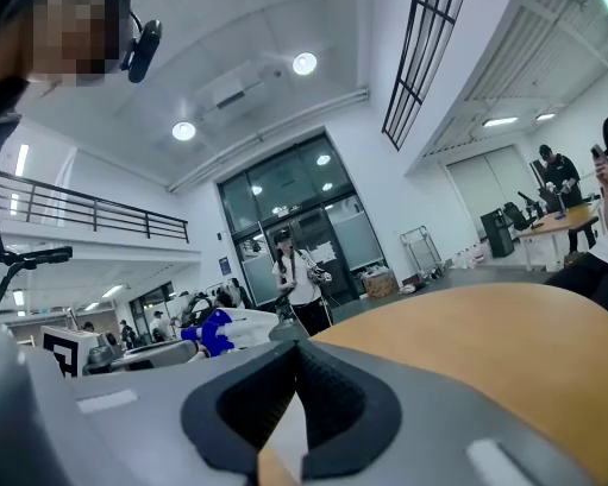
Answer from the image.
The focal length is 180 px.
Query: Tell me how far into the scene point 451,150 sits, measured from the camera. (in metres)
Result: I'd estimate 2.77 metres.
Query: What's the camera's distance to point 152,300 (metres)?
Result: The camera is 3.98 metres from point 152,300.
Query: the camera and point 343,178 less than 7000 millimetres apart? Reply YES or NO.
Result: YES
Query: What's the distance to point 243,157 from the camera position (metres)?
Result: It's about 3.65 metres away.
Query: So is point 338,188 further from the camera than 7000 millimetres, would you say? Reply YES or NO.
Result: NO
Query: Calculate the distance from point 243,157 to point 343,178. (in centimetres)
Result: Around 218 centimetres.
